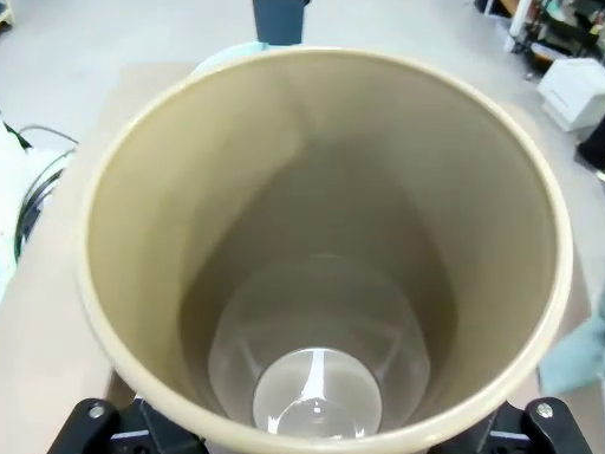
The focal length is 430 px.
1. From the camera's viewpoint, is the spot at (347,57) closer in than the spot at (174,5)? Reply YES or NO.
YES.
2. Determine whether the spot at (603,238) or the spot at (318,28) is closer to the camera.
The spot at (603,238).
3. Now find how far the spot at (174,5) is from the spot at (77,66).
0.81 metres.
